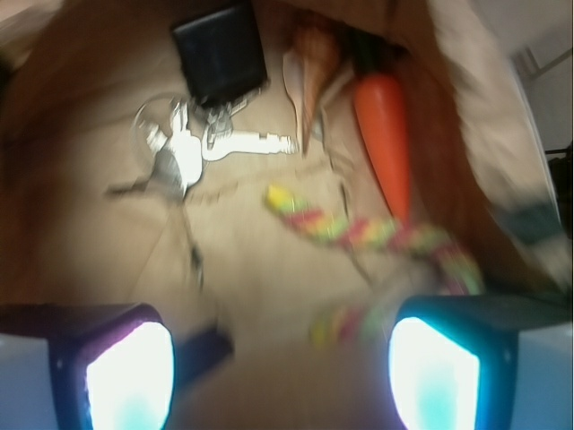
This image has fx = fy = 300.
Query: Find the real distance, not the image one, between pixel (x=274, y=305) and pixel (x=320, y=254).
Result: 4.8 centimeters
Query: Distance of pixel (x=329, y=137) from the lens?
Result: 20.8 centimeters
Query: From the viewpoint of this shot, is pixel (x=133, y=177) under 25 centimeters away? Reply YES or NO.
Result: YES
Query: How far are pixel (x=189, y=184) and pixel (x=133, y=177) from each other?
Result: 3.8 centimeters
